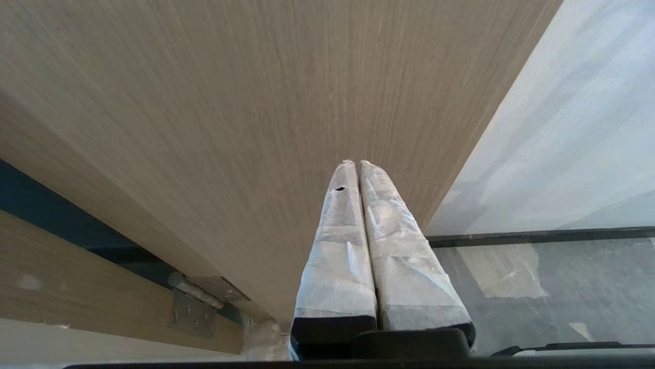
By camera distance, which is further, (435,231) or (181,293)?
(435,231)

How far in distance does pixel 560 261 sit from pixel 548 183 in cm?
29.7

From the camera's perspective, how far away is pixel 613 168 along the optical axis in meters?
0.502

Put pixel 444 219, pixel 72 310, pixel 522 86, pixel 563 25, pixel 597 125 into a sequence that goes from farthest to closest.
1. pixel 444 219
2. pixel 597 125
3. pixel 522 86
4. pixel 563 25
5. pixel 72 310

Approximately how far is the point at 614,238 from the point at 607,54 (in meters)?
0.625

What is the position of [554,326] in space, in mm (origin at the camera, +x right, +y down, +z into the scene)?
(455, 273, 663)

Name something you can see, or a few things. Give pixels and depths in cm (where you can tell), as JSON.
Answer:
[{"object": "wooden door", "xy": [231, 102]}, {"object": "glossy floor", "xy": [537, 287], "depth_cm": 70.2}]

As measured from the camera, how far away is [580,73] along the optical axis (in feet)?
1.088

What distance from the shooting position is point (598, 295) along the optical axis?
688 millimetres

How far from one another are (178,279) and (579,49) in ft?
1.624

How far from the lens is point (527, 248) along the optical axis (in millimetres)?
744

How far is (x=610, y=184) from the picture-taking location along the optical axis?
54.7 centimetres

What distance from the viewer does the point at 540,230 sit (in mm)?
737

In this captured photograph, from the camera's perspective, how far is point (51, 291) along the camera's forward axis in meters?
0.234

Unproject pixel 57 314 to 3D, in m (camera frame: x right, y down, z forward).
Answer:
(-0.193, 0.090, 0.238)

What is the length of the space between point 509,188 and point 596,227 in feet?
1.189

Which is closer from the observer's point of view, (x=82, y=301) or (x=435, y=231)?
(x=82, y=301)

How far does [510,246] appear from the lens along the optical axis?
2.451 ft
